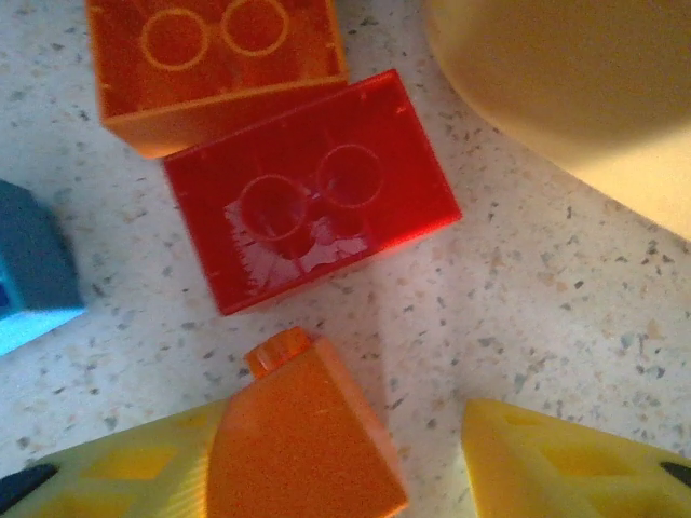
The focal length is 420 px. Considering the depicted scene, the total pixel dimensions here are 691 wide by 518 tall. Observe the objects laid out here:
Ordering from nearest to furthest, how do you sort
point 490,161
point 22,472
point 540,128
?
point 22,472
point 540,128
point 490,161

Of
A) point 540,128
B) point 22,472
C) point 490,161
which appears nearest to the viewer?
point 22,472

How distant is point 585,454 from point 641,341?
0.043 m

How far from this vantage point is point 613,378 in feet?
0.320

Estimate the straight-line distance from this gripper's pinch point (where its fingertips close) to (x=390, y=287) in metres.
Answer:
0.031

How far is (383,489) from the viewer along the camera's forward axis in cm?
6.9

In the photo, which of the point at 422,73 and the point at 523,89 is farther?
the point at 422,73

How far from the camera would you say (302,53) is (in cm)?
8.4

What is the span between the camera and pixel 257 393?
0.256ft

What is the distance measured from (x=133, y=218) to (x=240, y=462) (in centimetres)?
6.2

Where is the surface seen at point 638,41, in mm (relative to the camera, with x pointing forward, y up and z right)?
(50, 26, 35)

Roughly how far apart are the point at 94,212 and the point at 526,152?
0.346 ft

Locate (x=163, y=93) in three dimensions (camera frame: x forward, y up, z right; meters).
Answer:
(0.085, 0.034, -0.037)

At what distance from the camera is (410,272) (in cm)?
10.0

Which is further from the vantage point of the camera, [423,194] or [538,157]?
[538,157]

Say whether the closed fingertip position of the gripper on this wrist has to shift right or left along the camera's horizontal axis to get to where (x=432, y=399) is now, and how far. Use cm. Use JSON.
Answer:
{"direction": "right", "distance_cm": 1.8}

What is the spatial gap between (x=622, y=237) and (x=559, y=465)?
2.30 inches

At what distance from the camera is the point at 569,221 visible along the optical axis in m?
0.101

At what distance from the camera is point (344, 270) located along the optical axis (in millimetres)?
83

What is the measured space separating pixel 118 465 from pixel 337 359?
0.043m

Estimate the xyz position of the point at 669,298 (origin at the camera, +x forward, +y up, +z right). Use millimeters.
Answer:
(100, -8, 77)

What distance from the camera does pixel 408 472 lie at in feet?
0.312

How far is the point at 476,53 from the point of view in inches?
3.04

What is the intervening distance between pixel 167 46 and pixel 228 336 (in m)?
0.063

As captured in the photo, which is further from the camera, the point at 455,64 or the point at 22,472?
the point at 455,64

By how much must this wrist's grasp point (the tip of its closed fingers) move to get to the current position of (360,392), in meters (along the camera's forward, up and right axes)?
(0.002, 0.006, 0.002)
